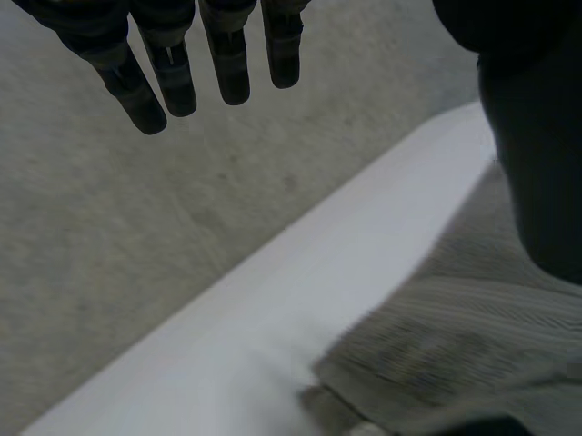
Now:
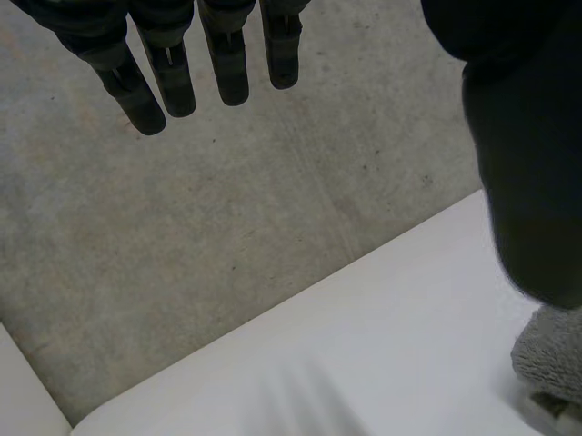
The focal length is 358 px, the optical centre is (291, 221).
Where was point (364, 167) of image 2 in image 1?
[221, 176]
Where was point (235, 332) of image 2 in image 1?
[91, 382]
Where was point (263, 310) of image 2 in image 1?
[126, 348]
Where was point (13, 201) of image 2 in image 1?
out of view
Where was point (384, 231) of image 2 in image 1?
[252, 239]
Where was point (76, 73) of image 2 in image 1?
out of view
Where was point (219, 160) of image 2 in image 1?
[44, 185]
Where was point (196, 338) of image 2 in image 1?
[42, 400]
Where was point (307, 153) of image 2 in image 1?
[155, 168]
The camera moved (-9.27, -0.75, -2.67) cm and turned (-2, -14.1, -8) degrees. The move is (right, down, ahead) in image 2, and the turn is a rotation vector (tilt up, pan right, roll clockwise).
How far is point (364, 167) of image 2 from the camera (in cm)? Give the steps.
Same point in image 1: (221, 176)
Lens distortion: small
Corrected for the turn = (221, 176) rotated by (2, 14.1, 8) degrees = (317, 161)
Disparity in x = 317 - 364 = -47 px
Pixels from centre = 317 - 291 = 26 px
Depth = (focal length × move right - pixels from centre × move ahead) / disparity = (358 × (-9.27) - 26 × (-2.67)) / (-47) = (-3318.66 - (-69.42)) / (-47) = -3249.24 / (-47) = 69.1 cm
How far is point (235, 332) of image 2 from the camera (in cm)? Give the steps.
Same point in image 1: (91, 382)
Lens distortion: small
Corrected for the turn = (91, 382) rotated by (2, 14.1, 8) degrees = (179, 332)
Disparity in x = 179 - 235 = -56 px
Pixels from centre = 179 - 291 = -112 px
Depth = (focal length × move right - pixels from centre × move ahead) / disparity = (358 × (-9.27) - (-112) × (-2.67)) / (-56) = (-3318.66 - 299.04) / (-56) = -3617.7 / (-56) = 64.6 cm
